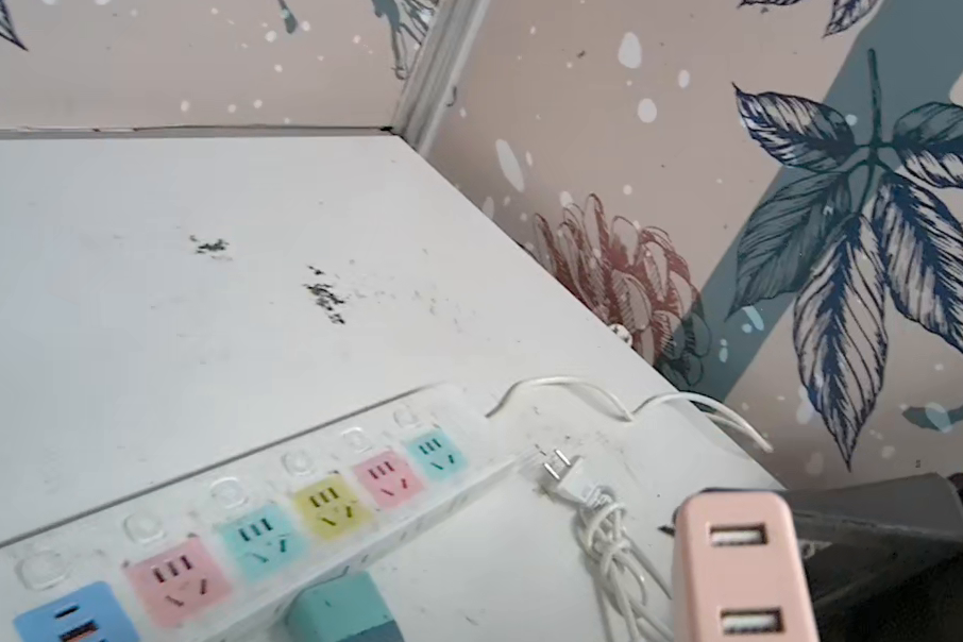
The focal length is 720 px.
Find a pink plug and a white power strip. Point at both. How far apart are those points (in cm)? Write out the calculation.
Pink plug: at (741, 587), depth ~ 15.1 cm
White power strip: at (82, 613), depth ~ 29.7 cm
Gap across the image ~ 24.9 cm
Depth gap = 29.7 - 15.1 = 14.6 cm
Total distance = sqrt(gap across the image**2 + depth gap**2) = sqrt(24.9**2 + 14.6**2) = 28.9 cm
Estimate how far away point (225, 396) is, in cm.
45.7
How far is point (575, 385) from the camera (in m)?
0.664
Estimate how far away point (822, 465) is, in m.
0.754
